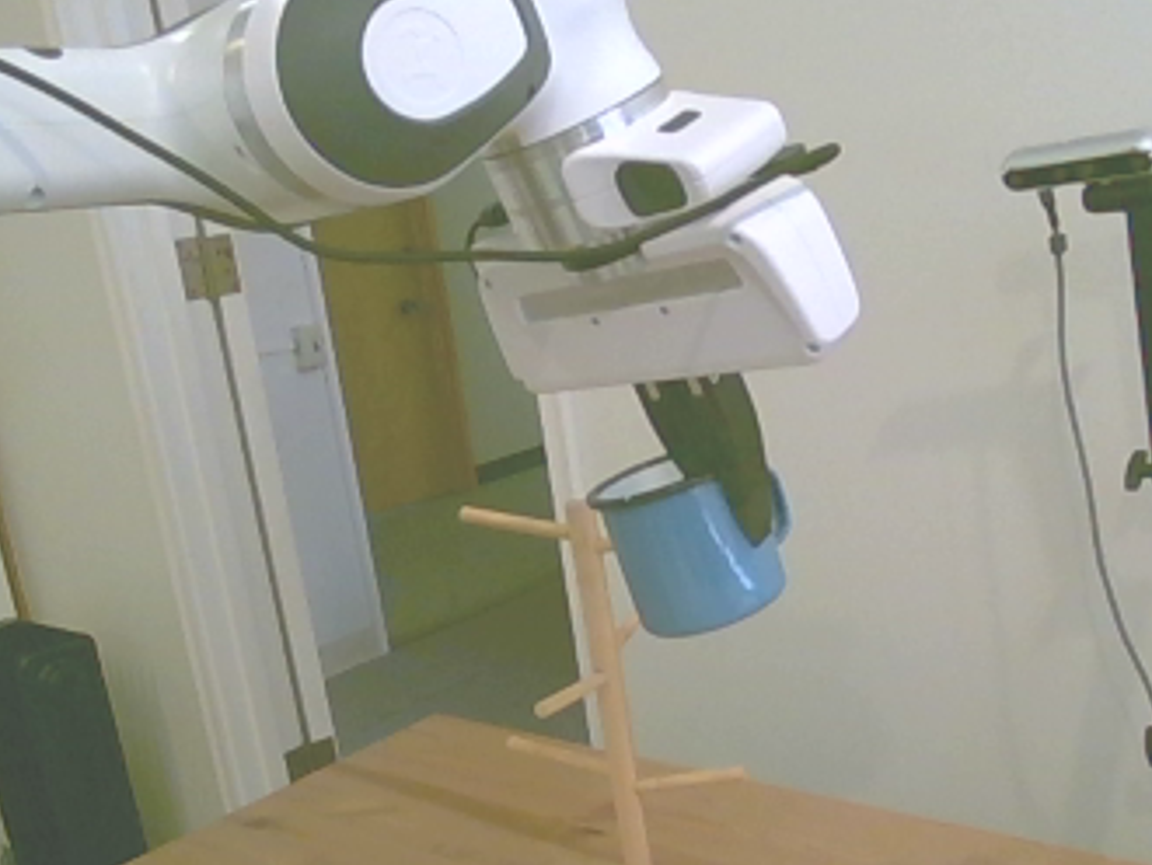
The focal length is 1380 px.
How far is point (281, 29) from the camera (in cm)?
49.1
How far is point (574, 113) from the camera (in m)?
0.565
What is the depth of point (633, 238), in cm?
60.2
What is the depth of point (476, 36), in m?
0.512
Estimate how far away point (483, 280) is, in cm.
68.1
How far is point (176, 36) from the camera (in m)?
0.574
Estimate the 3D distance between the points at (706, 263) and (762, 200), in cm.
4.2
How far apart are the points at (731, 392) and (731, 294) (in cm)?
6.9
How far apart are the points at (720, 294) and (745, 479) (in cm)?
10.7
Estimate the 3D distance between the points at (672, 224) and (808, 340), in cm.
7.4
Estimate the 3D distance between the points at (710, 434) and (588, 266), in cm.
10.1
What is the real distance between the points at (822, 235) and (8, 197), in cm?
32.2
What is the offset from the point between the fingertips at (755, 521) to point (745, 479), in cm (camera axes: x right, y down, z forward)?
-0.7, -1.9, -2.6
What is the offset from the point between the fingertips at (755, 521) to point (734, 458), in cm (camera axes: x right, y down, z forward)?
-1.3, -2.9, -3.5
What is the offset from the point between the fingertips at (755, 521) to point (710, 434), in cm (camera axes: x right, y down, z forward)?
-2.4, -4.0, -3.5
